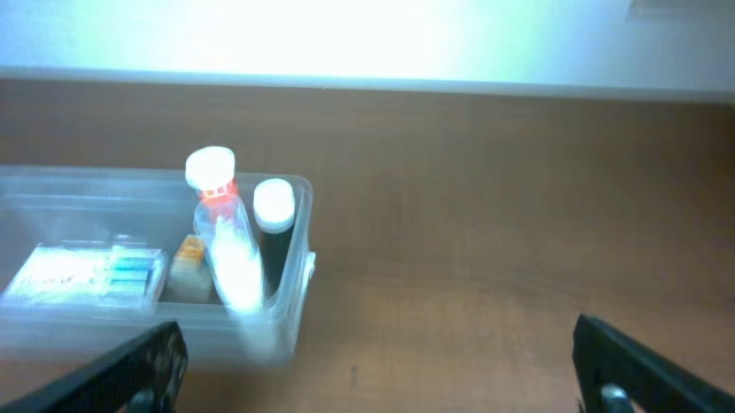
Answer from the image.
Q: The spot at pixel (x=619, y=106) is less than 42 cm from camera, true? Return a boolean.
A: False
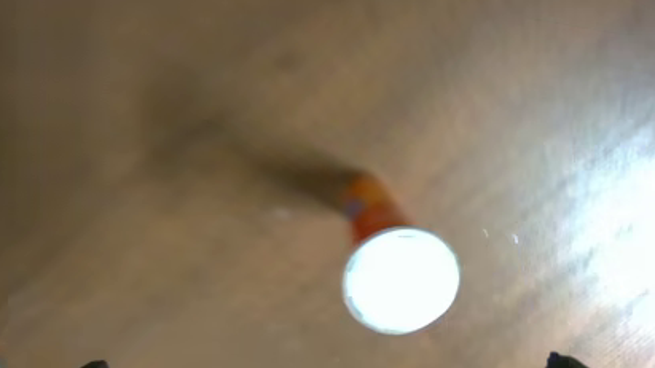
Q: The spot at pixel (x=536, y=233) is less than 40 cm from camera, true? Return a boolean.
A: True
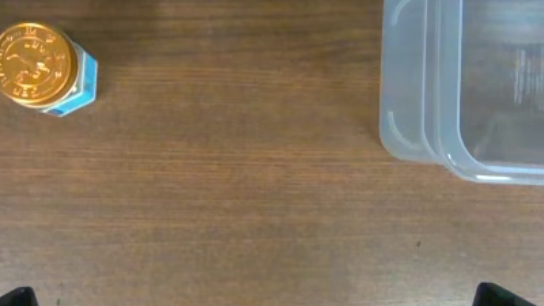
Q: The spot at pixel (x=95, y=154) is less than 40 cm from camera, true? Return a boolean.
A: True
